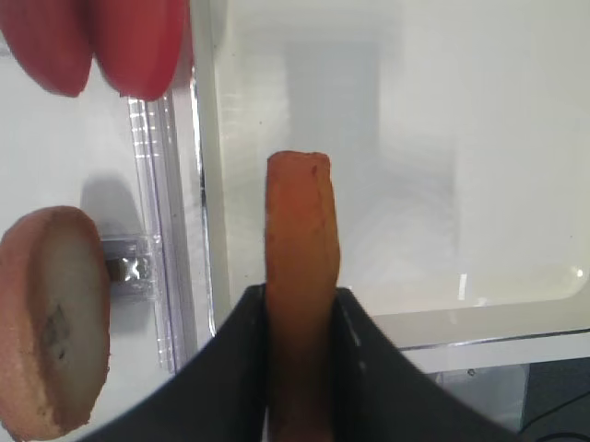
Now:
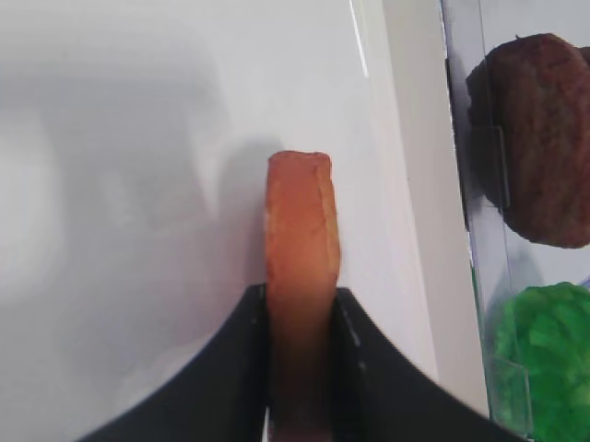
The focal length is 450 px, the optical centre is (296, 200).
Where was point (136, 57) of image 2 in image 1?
out of view
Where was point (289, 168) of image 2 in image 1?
moved
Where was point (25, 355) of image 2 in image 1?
[322, 66]
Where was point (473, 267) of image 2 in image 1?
out of view
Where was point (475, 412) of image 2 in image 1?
on the gripper
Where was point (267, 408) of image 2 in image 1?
on the gripper
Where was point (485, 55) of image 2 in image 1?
out of view
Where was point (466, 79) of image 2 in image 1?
out of view
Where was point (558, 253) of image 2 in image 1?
out of view
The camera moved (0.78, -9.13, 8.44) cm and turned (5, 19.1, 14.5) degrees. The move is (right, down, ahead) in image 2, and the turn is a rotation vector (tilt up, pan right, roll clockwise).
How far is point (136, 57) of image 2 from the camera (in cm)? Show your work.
Same point in image 1: out of view, so can't triangulate
Depth by eye ≈ 15.5 cm
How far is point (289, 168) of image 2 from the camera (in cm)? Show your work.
Same point in image 1: it moved, so can't triangulate
Depth by eye ≈ 10.6 cm
